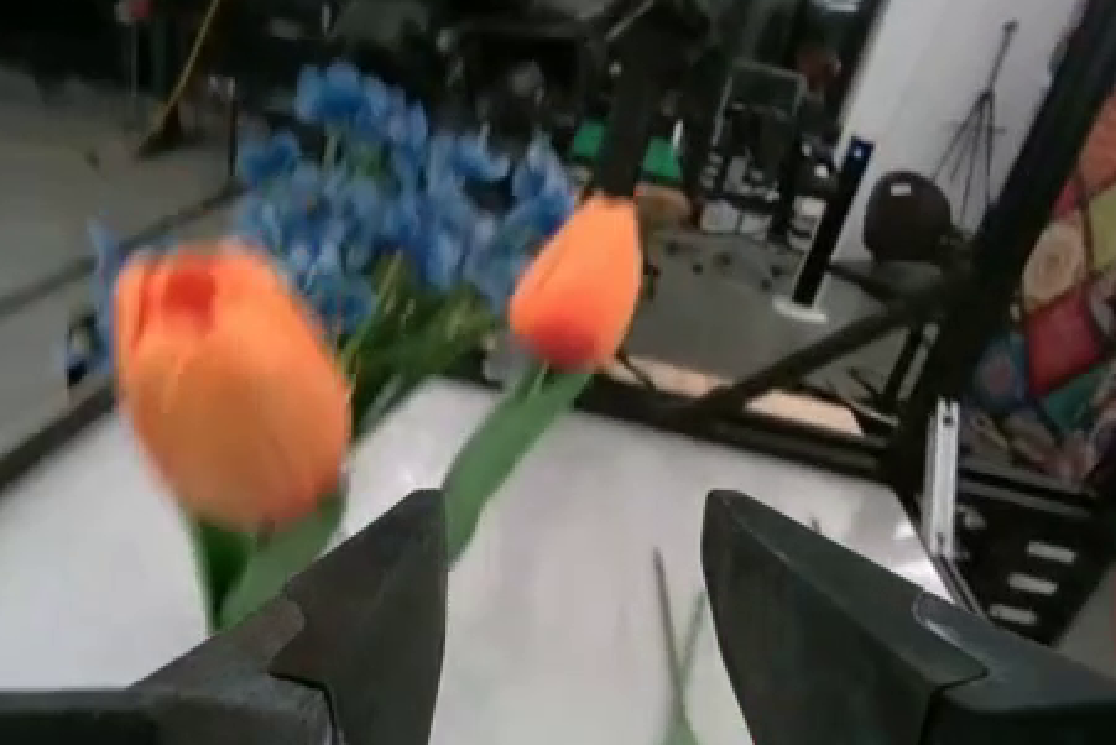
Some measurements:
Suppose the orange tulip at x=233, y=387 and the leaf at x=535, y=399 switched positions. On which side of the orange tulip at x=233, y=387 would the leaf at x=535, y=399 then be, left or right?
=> left
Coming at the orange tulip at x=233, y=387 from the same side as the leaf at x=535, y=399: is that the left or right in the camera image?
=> right
